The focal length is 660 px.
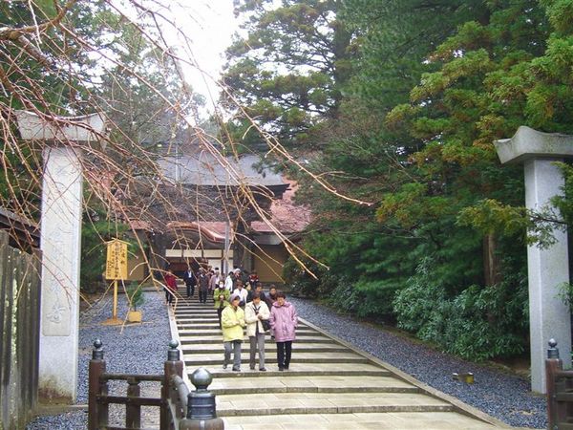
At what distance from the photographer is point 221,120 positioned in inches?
152

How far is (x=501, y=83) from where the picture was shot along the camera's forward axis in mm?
10539

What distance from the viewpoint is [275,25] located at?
23406 millimetres

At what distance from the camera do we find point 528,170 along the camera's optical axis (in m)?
11.3

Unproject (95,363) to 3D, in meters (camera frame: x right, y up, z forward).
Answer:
(-2.21, -1.72, 7.59)

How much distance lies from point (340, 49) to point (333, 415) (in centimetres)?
1656

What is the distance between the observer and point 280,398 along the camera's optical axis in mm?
10820

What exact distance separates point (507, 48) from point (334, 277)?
552 inches

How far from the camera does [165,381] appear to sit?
255 inches

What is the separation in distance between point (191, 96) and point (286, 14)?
19.9 metres

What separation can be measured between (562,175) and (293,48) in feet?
46.6

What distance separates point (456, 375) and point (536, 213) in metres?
3.90

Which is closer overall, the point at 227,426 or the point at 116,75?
the point at 116,75

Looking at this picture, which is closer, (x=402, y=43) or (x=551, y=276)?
(x=551, y=276)

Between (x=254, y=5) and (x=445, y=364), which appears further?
(x=254, y=5)

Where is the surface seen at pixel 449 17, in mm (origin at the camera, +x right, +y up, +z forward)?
(3514, 4256, 14148)

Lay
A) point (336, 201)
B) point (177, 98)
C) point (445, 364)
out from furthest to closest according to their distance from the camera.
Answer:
point (336, 201) → point (445, 364) → point (177, 98)

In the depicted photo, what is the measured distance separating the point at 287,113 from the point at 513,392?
40.3 feet

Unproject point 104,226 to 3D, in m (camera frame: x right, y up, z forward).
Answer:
(-4.25, -0.28, 15.33)

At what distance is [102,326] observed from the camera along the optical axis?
58.0 ft

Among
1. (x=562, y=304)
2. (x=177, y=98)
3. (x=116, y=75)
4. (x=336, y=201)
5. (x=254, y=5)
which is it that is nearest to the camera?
(x=177, y=98)

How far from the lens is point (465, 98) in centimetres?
1173

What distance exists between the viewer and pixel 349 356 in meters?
14.7
